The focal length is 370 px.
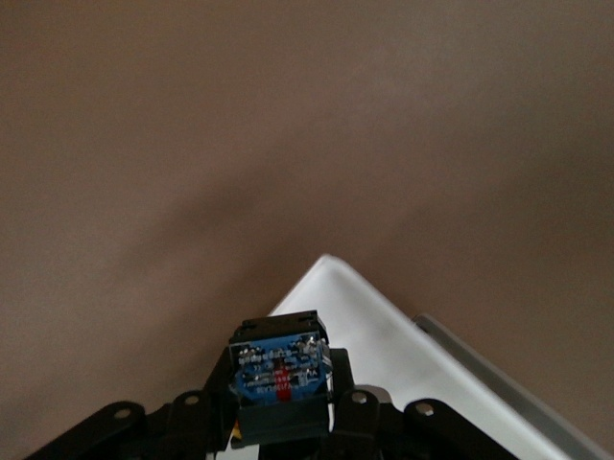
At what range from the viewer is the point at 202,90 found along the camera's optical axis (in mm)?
405

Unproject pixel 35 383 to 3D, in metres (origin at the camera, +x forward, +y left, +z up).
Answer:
(0.426, 0.316, -0.177)

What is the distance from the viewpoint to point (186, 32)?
1.313ft

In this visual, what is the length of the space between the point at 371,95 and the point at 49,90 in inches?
13.90

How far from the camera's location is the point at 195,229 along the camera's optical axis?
416 millimetres

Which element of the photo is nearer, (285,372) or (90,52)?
(285,372)

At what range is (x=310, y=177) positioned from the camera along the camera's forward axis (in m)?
0.417

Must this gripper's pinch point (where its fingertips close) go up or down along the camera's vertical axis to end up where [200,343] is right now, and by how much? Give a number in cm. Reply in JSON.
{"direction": "down", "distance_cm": 6.9}

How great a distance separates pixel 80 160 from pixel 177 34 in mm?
174

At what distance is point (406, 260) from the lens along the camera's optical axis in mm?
427

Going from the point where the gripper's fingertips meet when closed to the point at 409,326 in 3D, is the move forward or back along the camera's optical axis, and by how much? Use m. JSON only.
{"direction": "forward", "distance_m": 0.040}

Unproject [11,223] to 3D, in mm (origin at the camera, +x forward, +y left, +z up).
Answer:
(412, 334, 9)

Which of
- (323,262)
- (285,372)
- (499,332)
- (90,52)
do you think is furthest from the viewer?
(499,332)

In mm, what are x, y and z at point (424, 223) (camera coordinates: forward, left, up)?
(425, -132, 9)

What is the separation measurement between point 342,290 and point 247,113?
0.891 feet

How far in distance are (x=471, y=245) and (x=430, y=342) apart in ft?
0.857

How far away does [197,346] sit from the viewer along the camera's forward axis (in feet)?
1.396

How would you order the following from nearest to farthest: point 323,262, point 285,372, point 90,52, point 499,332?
point 285,372 → point 323,262 → point 90,52 → point 499,332

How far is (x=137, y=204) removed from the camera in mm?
413

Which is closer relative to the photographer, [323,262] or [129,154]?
[323,262]

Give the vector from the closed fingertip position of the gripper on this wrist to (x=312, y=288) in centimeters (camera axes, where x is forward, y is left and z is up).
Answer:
(4.9, -1.2, 2.7)

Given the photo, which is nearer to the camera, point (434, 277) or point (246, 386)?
point (246, 386)

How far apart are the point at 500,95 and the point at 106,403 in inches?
22.65

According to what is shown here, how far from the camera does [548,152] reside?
422 mm

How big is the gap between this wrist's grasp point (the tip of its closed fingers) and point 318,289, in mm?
58

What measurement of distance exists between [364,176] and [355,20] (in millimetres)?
171

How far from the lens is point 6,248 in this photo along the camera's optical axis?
1.358 ft
